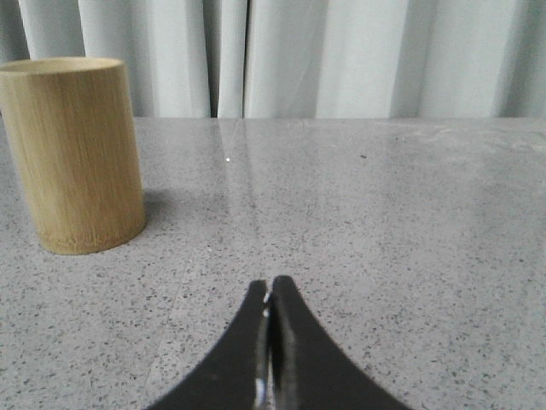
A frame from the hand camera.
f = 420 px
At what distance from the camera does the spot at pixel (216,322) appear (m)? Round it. Approximately 0.24 m.
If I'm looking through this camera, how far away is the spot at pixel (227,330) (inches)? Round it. Approximately 3 in.
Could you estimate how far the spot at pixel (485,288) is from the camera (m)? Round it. Approximately 0.27 m.
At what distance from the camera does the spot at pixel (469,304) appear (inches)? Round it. Approximately 10 in.
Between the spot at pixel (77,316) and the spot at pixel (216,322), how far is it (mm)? Approximately 80 mm.
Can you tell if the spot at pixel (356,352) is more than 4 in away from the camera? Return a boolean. True
